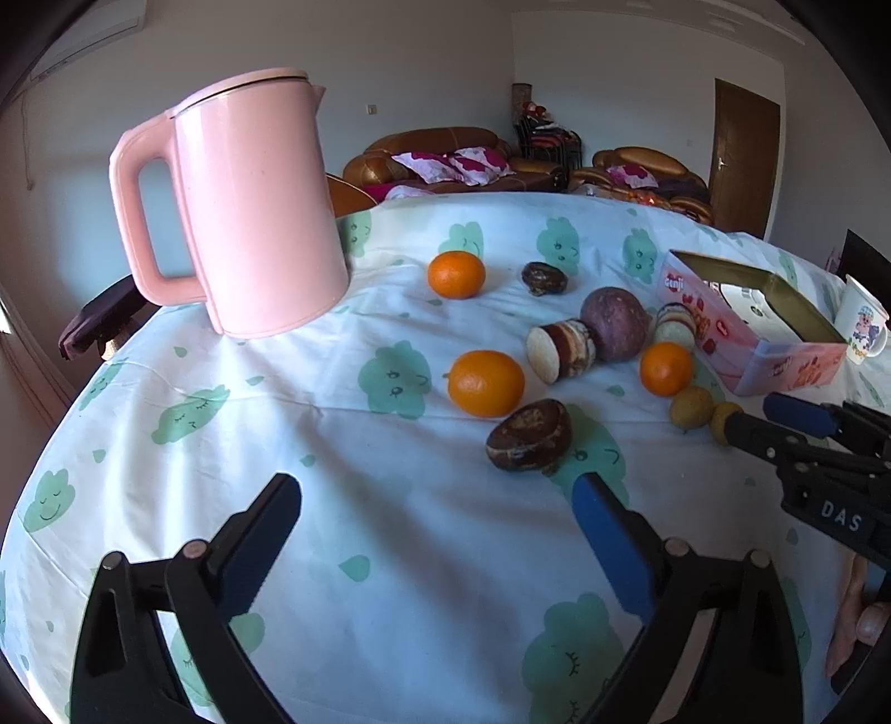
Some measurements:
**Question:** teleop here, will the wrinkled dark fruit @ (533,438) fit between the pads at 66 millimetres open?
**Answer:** Yes.

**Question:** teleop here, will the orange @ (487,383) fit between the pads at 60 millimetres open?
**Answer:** Yes.

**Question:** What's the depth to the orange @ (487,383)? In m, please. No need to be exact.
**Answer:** Approx. 0.17 metres.

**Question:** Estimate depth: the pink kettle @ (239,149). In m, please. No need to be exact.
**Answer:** Approx. 0.16 metres.

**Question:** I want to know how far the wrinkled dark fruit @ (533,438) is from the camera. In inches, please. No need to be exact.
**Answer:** Approx. 5 inches.

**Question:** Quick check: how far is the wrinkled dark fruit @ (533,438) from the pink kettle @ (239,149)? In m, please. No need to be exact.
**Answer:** Approx. 0.26 metres.

